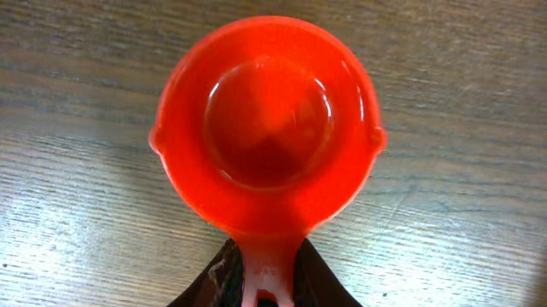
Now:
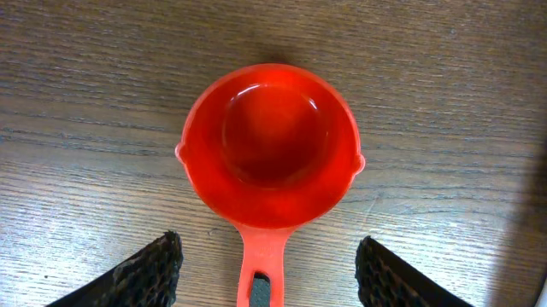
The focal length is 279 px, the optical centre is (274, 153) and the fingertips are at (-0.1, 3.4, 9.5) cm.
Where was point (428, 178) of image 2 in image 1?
[469, 171]
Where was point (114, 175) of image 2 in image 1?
[93, 146]
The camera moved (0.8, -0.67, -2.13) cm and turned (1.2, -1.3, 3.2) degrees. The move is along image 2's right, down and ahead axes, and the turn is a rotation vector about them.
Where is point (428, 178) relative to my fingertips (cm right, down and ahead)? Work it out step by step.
In image 1: (469, 171)
Lens distortion: small
With the camera's turn undone = (469, 171) rotated by (-1.2, 1.3, -3.2) degrees = (480, 166)
Parallax in x = 480 - 428 = 52 px
Pixels from centre = 480 - 274 = 206 px
Depth = (focal length * move right - pixels from centre * move ahead) / parallax = (279 * 0.8 - 206 * (-2.13)) / 52 = (223.2 - (-438.78)) / 52 = 661.98 / 52 = 12.7 cm
Right of the camera = (x - centre x) * depth / focal length = (428 - 274) * 12.7 / 279 = 7.0 cm
Down from the camera = (y - centre y) * depth / focal length = (178 - 153) * 12.7 / 279 = 1.1 cm
Offset = (right, down, depth) - fingertips = (7.0, 1.1, 12.7) - (-0.1, 3.4, 9.5) = (7.1, -2.3, 3.2) cm
Would closing now pinch that exact spot? no
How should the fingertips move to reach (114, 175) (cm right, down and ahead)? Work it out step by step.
In image 1: (93, 146)
Lens distortion: small
With the camera's turn undone = (93, 146) rotated by (-1.2, 1.3, -3.2) degrees = (102, 162)
Parallax in y = 162 - 175 = -13 px
Pixels from centre = 162 - 153 = 9 px
Depth = (focal length * move down - pixels from centre * move ahead) / parallax = (279 * (-0.67) - 9 * (-2.13)) / (-13) = (-186.93 - (-19.17)) / (-13) = -167.76 / (-13) = 12.9 cm
Right of the camera = (x - centre x) * depth / focal length = (114 - 274) * 12.9 / 279 = -7.4 cm
Down from the camera = (y - centre y) * depth / focal length = (175 - 153) * 12.9 / 279 = 1.0 cm
Offset = (right, down, depth) - fingertips = (-7.4, 1.0, 12.9) - (-0.1, 3.4, 9.5) = (-7.3, -2.4, 3.4) cm
Would closing now pinch that exact spot? no
